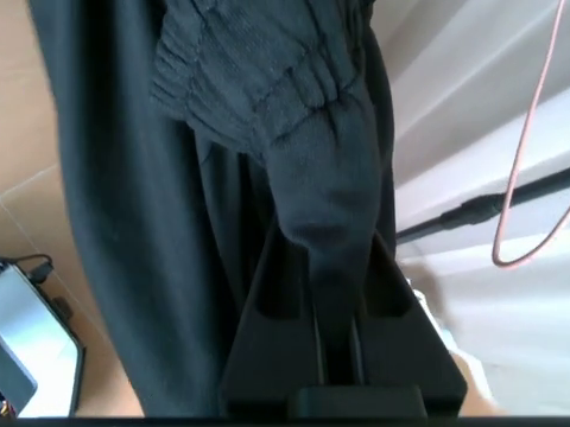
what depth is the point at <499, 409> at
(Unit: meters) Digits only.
1.351
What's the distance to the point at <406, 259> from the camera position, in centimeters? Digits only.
125.3
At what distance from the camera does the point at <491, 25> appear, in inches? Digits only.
25.1
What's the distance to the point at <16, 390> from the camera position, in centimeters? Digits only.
75.5
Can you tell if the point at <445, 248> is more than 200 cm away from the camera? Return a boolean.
False
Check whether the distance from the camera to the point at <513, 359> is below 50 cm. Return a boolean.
False
